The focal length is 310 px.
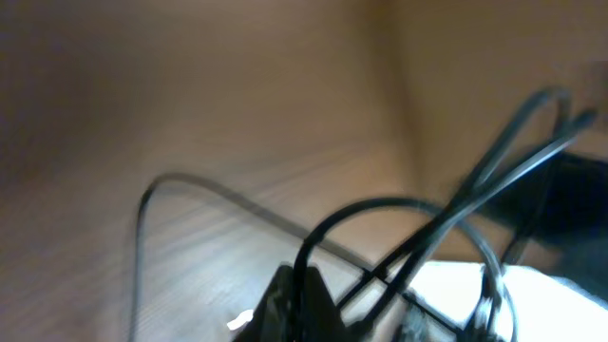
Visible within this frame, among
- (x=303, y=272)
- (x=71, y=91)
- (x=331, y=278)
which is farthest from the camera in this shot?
(x=331, y=278)

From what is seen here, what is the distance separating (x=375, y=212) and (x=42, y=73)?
0.52 m

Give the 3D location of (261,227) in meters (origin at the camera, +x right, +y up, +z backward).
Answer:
(-0.040, -0.052, -0.286)

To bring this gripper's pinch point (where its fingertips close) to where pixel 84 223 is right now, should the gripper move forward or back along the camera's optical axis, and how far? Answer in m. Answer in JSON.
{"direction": "forward", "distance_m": 0.065}

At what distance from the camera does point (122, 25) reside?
195mm

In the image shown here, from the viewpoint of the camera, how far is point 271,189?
1.004 ft

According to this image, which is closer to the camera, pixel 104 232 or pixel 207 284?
pixel 104 232

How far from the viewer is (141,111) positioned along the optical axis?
198mm

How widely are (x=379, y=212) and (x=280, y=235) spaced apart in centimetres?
33.4

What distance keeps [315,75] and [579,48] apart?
657mm

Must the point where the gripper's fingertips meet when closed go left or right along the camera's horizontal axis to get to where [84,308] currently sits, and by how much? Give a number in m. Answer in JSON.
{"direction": "left", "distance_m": 0.111}

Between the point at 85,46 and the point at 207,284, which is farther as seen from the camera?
the point at 207,284

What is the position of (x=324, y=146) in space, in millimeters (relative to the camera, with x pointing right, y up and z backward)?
(27, 34, -425)

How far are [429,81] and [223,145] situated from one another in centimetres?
75.4

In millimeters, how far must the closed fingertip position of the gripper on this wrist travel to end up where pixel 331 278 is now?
314

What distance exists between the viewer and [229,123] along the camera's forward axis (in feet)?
0.88

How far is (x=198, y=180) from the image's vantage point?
0.754ft

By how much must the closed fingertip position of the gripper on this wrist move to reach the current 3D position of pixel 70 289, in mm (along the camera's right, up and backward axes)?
(-115, -25, -56)

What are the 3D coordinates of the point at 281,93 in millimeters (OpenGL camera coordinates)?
(-26, 89, -351)

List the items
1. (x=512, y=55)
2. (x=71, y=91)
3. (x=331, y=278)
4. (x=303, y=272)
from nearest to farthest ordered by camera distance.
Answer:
(x=303, y=272)
(x=71, y=91)
(x=331, y=278)
(x=512, y=55)

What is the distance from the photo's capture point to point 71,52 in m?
0.17

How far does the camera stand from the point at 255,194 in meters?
0.28

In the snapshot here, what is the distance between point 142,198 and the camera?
0.19 metres

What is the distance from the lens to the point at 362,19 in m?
0.70

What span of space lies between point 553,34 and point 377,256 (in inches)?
25.71

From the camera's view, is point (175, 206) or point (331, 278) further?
point (331, 278)

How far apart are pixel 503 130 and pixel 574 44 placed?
227 mm
